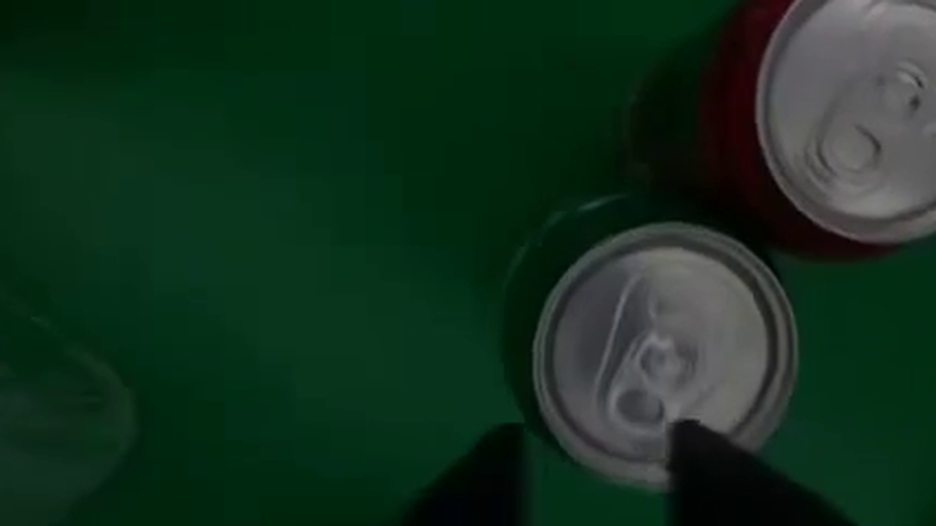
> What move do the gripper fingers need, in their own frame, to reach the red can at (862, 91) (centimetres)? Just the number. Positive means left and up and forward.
(-6.0, +5.0, +5.6)
